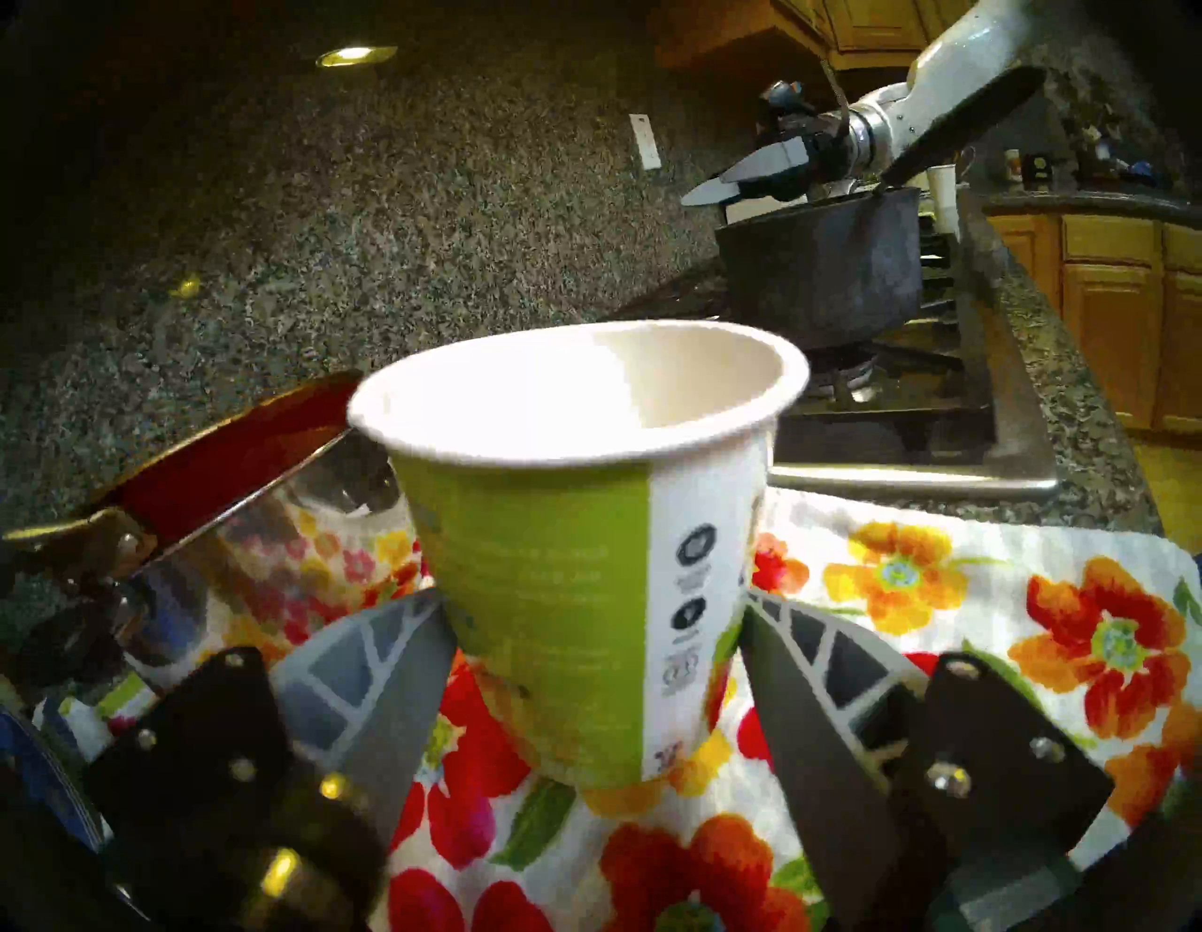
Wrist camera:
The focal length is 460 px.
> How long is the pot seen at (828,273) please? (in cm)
13.3 cm
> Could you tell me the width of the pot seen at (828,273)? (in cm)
9.5 cm
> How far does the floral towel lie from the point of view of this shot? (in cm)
11.2 cm
